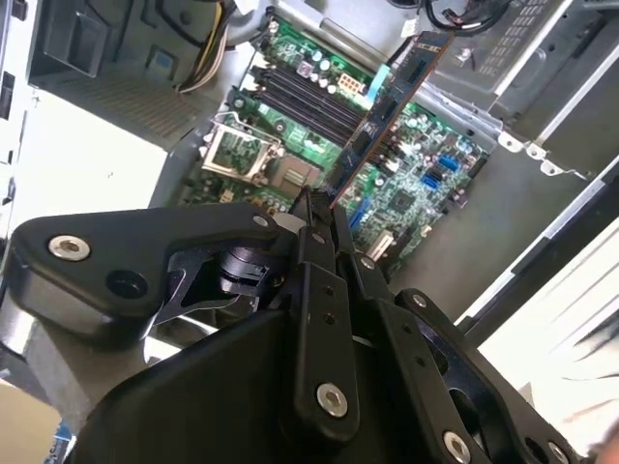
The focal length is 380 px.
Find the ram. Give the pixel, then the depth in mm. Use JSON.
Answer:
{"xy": [389, 108], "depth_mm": 152}

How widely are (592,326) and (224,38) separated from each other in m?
0.58

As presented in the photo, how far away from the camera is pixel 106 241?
75mm

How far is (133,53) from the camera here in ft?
1.12

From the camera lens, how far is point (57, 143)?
229 mm

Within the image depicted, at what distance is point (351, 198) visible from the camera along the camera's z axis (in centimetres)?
39.9

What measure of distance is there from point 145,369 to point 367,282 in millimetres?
67

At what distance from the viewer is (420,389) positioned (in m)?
0.07

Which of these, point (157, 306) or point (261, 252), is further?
point (261, 252)

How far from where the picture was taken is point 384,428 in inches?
2.77

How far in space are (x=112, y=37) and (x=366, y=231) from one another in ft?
0.97

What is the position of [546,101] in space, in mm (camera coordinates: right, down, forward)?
(215, -118, 341)

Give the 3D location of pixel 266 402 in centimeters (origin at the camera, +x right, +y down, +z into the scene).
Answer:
(-0.7, 3.0, 6.6)

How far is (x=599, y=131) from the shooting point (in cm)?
25.2

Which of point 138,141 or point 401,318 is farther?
point 138,141

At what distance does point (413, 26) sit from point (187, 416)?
32.9 cm

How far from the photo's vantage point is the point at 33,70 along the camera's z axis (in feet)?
0.68

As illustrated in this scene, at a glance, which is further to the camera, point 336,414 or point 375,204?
point 375,204
